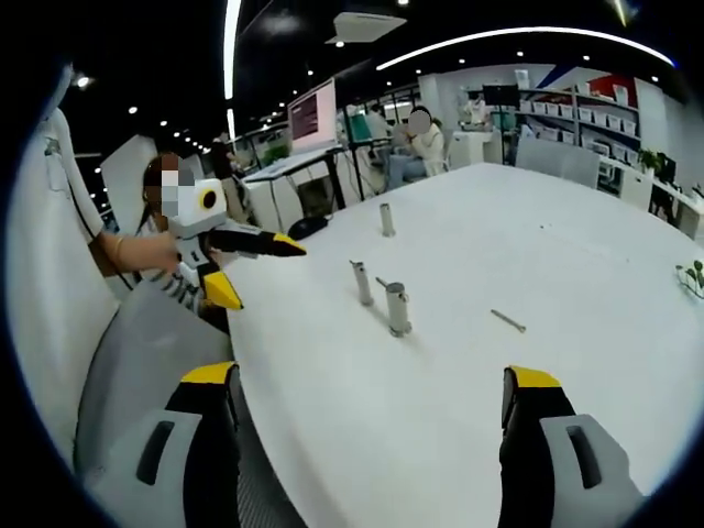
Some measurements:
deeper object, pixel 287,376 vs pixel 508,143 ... Pixel 508,143.
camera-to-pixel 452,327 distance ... 25.0 cm.
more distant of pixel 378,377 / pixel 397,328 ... Pixel 397,328.
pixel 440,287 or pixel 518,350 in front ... Pixel 518,350.
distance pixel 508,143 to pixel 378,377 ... 434.2 cm.
